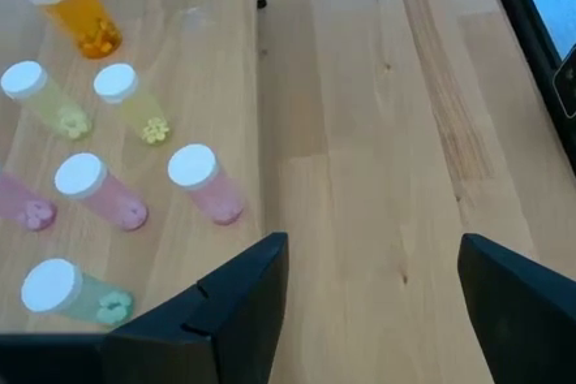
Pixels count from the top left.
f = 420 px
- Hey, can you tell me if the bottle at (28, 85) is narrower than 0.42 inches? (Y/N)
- N
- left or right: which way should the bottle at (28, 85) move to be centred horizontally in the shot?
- right
